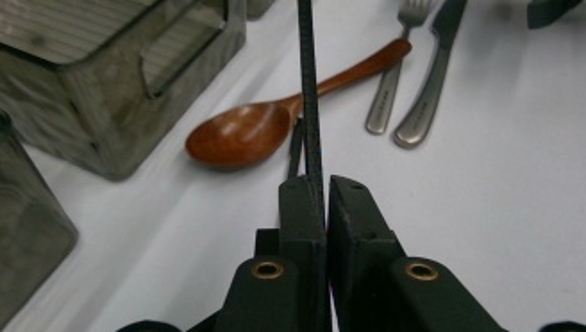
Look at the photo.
What is the depth value of the brown wooden spoon at x=242, y=134? [centimeters]
Answer:
21.8
How far back from the lens is the metal fork at x=393, y=68? [centimeters]
Answer:
28.4
How far would I have to move to get from the metal fork at x=393, y=68 to the metal knife at x=433, y=68 in a straight line? [centimeters]
Answer:
3.0
For this image, determine the depth of the metal knife at x=433, y=68. [centimeters]
Answer:
28.8
How far away does the point at x=456, y=16 sit from the point where this was shot? [centimeters]
Answer:
33.2
If I'm looking through this camera, how far away is the point at x=554, y=313? [centimeters]
Answer:
18.4
The point at x=570, y=24 is how far from the brown wooden spoon at x=242, y=134? [centimeters]
Answer:
32.1
need distance the point at x=554, y=313 to the point at x=38, y=111
[centimeters]
Answer:
26.4
